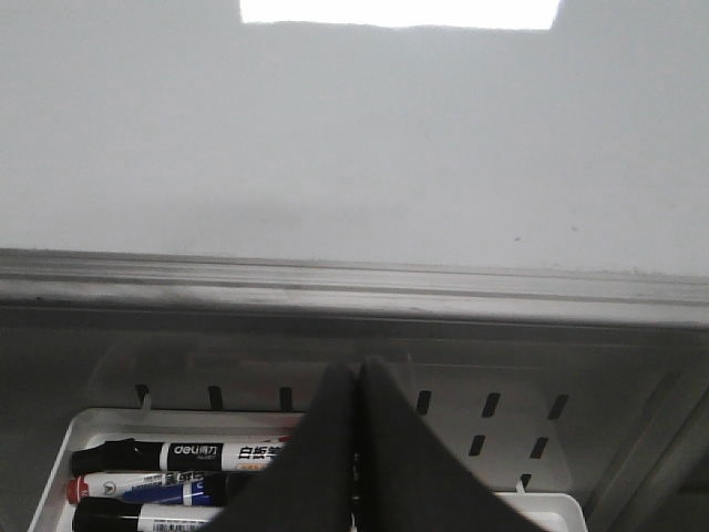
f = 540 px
[INFO] distance from camera to point (290, 505) (centimetres): 6.6
[INFO] distance from camera to point (136, 488) (centimetres): 28.9
[INFO] distance from camera to point (592, 410) (centimetres): 30.6
[INFO] distance from camera to point (194, 458) (centimetres): 29.3
[INFO] distance from camera to point (515, 45) (centimetres): 21.2
[INFO] distance from camera to point (172, 458) (centimetres): 29.3
